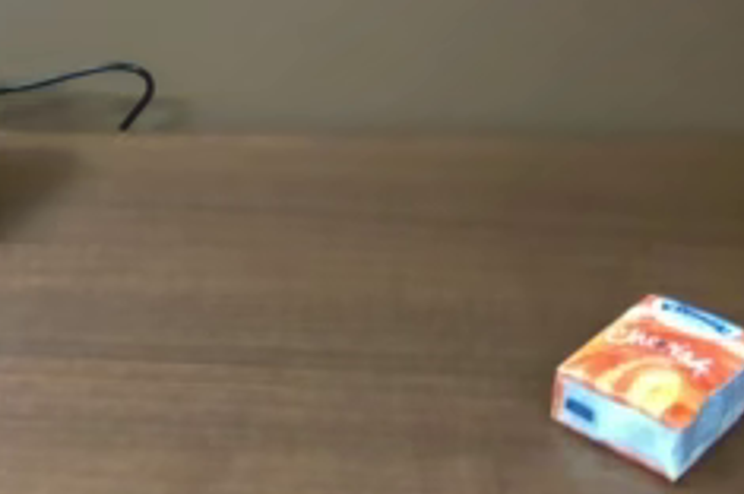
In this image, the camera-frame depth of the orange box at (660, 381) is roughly 367 mm.
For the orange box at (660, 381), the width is 58 mm.
